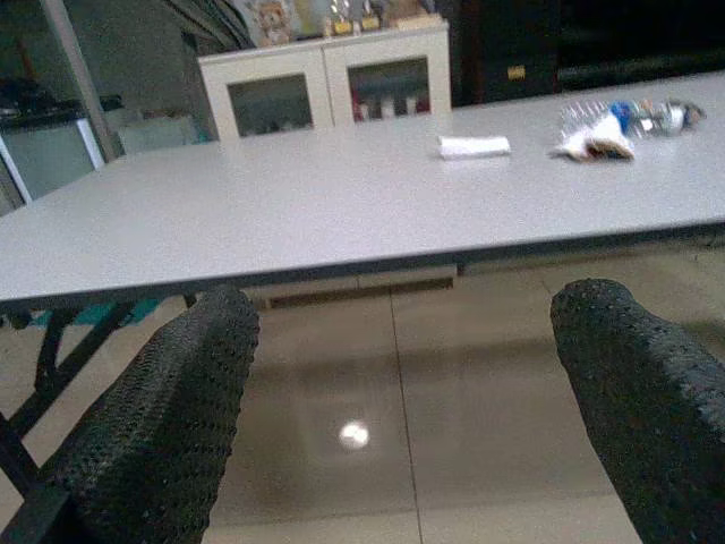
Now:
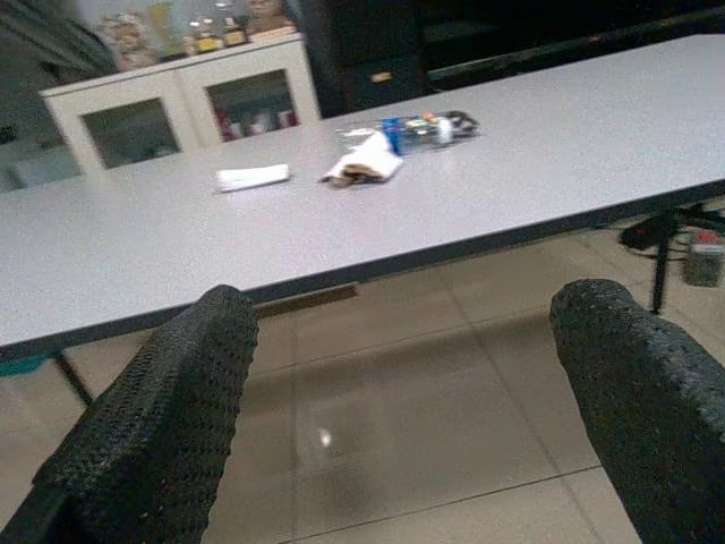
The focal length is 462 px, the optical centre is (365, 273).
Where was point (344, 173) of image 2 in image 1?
[588, 149]
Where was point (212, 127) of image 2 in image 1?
[347, 107]
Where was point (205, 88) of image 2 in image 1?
[348, 69]
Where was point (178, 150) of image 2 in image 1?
[310, 126]
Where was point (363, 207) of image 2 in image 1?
[631, 178]
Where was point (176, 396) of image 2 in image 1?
on the gripper
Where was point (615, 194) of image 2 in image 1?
out of view
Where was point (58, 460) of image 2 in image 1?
on the gripper
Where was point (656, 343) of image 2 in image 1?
on the gripper
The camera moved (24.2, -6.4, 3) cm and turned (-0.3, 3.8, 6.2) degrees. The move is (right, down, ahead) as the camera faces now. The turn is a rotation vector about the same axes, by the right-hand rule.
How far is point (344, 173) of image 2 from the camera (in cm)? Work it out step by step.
Match in image 1: (588, 149)
Lens distortion: small
Corrected for the turn = (588, 149) rotated by (0.3, -3.8, -6.2) degrees = (537, 129)
Disparity in x = 537 - 344 = 193 px
Pixels from centre = 537 - 365 = 172 px
Depth = (focal length · move right - pixels from centre · move ahead) / disparity = (462 · 24.2 - 172 · 3) / 193 = (11180.4 - 516) / 193 = 10664.4 / 193 = 55.3 cm
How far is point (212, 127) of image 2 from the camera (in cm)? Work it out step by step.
Match in image 1: (347, 107)
Lens distortion: small
Corrected for the turn = (347, 107) rotated by (0.3, -3.8, -6.2) degrees = (298, 108)
Disparity in x = 298 - 212 = 86 px
Pixels from centre = 298 - 365 = -67 px
Depth = (focal length · move right - pixels from centre · move ahead) / disparity = (462 · 24.2 - (-67) · 3) / 86 = (11180.4 - (-201)) / 86 = 11381.4 / 86 = 132.3 cm
